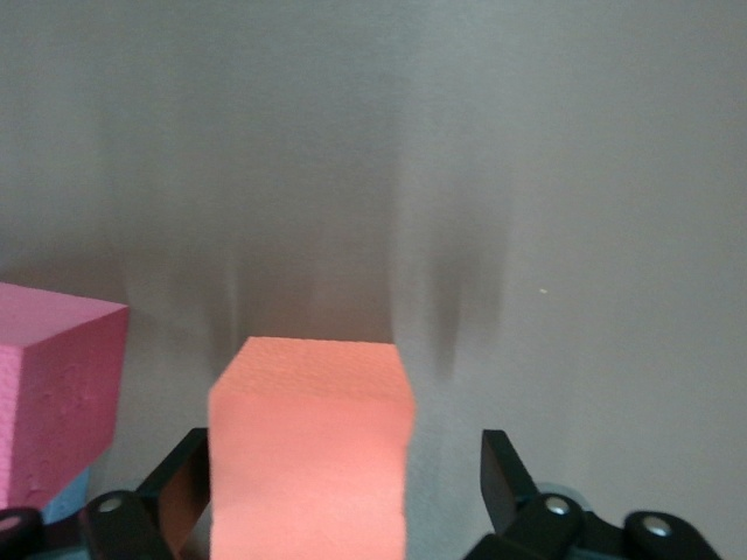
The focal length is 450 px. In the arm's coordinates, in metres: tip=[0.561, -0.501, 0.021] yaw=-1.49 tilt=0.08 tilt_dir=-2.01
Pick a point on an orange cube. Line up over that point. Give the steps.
Orange cube: at (309, 443)
Spot straight below the gripper: (348, 455)
Offset right in the image ≈ -0.010 m
Offset up in the image ≈ 0.025 m
Image right, in the arm's axes = (cos(yaw), sin(yaw)) = (cos(-1.49), sin(-1.49)) = (0.081, -0.997)
Image up, in the arm's axes = (-sin(yaw), cos(yaw)) = (0.997, 0.081)
Move = offset right * image right + offset up * image up = -0.010 * (0.081, -0.997) + 0.025 * (0.997, 0.081) = (0.024, 0.012) m
New position = tip + move = (0.561, -0.501) + (0.024, 0.012) = (0.585, -0.489) m
Distance to move = sqrt(0.024^2 + 0.012^2) = 0.027 m
Lined up before moving (within 0.02 m)? 0.027 >= 0.02, so no
